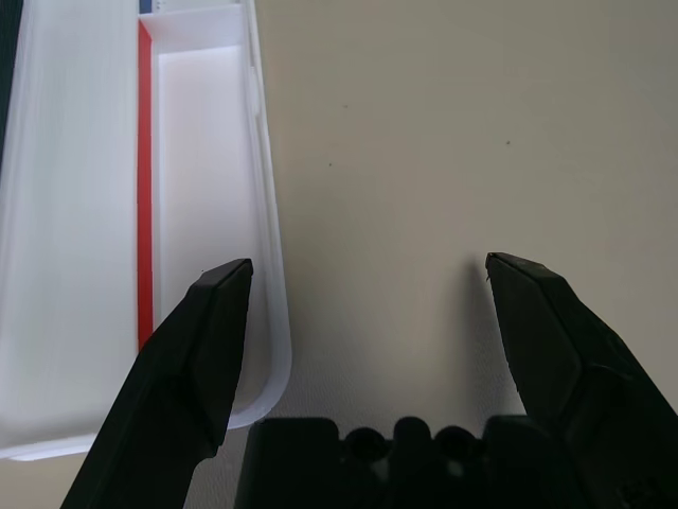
The distance between the lens and the spot at pixel (628, 225) is 13.6 cm.
distance from the spot at pixel (497, 363) to the spot at pixel (342, 399) is roughly 4.7 cm
The camera sees the spot at pixel (485, 194) at a depth of 13.8 cm.
Judging by eye, the spot at pixel (497, 363) is 12.3 cm from the camera.
The actual distance between the spot at pixel (528, 221) and the spot at pixel (485, 194) is close to 1.6 cm.
Judging by eye, the spot at pixel (523, 312) is 9.8 cm from the camera.
The depth of the spot at pixel (342, 399) is 12.1 cm.
In camera coordinates, the spot at pixel (528, 221) has a depth of 13.5 cm.
